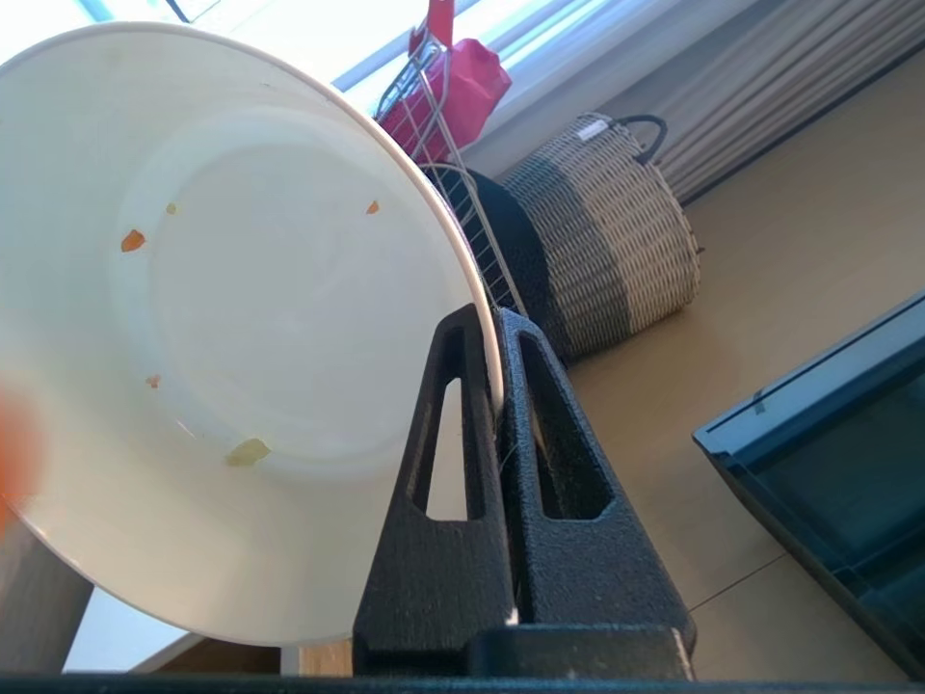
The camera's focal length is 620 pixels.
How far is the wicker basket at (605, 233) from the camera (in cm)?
109.6
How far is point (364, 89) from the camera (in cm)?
138.4
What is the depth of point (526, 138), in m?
1.092
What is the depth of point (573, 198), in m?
1.039
